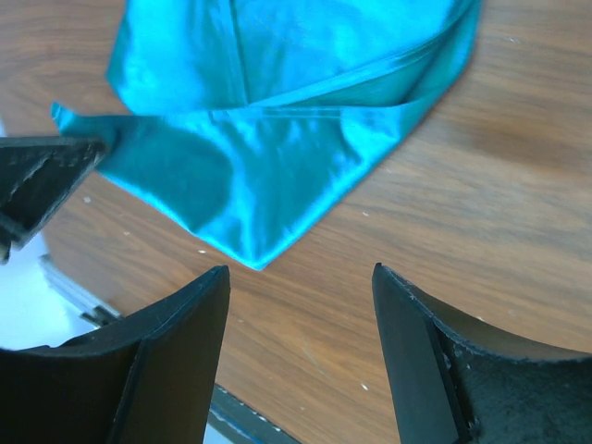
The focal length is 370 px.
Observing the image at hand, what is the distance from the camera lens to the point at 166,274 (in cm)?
46.3

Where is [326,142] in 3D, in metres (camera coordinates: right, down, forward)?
(0.015, -0.057, 0.245)

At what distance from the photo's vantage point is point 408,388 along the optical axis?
3.91 inches

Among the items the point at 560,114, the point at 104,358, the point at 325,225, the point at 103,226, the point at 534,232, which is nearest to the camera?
the point at 104,358

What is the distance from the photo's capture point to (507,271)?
0.22 meters

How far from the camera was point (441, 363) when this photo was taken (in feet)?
0.25

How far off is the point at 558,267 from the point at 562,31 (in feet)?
0.39

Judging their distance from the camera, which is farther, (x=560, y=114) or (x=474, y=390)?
(x=560, y=114)

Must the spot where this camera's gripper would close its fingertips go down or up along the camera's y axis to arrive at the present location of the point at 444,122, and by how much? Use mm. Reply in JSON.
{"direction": "up", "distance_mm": 77}

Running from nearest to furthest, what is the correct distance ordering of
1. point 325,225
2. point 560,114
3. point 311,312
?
point 560,114 < point 325,225 < point 311,312

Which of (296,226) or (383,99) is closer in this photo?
(383,99)

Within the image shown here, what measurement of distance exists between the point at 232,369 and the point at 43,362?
0.46 m

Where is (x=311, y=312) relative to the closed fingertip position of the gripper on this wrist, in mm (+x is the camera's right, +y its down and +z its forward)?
(9, 59, 183)

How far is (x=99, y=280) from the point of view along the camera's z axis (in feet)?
1.99

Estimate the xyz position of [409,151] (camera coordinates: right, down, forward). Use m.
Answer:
(0.064, -0.047, 0.221)

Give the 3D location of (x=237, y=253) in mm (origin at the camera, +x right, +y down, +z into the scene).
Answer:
(-59, 23, 326)

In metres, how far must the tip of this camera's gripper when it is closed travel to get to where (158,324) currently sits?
0.07

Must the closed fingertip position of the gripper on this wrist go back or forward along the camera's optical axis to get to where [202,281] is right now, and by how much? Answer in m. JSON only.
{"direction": "back", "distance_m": 0.029}

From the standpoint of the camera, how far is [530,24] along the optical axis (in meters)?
0.17

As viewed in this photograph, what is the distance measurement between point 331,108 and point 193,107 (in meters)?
0.13

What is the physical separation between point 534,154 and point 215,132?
0.22 metres

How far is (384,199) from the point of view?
24.4 cm

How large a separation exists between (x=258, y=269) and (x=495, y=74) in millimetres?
248

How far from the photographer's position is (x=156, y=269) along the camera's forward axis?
1.552 feet

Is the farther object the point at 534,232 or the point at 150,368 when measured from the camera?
the point at 534,232

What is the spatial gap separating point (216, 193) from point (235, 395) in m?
0.32

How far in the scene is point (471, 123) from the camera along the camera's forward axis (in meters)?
0.20
